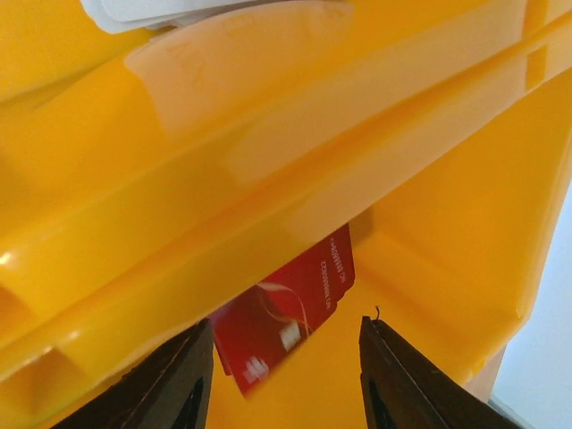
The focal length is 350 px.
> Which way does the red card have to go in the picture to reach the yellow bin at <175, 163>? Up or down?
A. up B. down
A
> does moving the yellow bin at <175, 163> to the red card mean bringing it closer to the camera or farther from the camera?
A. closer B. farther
B
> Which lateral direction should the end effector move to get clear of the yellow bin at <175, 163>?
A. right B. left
A
